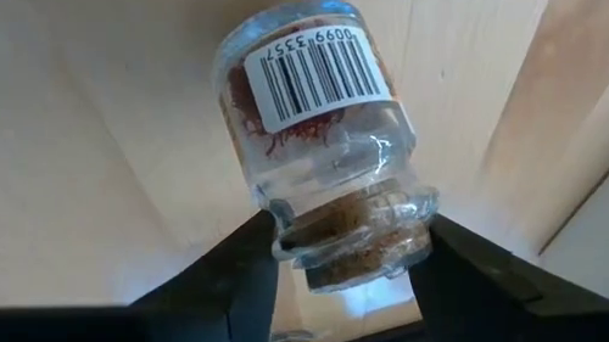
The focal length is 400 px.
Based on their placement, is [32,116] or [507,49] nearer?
[32,116]

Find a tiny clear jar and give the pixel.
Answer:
(313,104)

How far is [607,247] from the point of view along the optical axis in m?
0.23

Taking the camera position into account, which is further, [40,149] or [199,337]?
[40,149]

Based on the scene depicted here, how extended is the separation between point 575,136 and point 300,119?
5.94 inches

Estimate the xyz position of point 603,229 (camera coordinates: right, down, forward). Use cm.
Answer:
(17.8, 3.5, 23.4)

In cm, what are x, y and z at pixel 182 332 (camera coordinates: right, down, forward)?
(-1.3, 1.7, 4.3)

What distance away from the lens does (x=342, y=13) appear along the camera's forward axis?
0.09m

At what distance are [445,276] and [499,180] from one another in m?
0.12

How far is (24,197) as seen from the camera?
12.4 centimetres

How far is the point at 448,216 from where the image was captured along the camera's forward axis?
197 millimetres

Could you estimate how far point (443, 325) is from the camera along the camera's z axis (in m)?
0.08

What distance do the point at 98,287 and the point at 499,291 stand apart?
6.43 inches

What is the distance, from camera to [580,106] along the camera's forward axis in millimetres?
158

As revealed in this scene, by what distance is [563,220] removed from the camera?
233 mm

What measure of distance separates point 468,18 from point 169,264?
0.15 m

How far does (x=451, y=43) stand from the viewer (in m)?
0.12

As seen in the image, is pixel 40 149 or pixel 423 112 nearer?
pixel 40 149
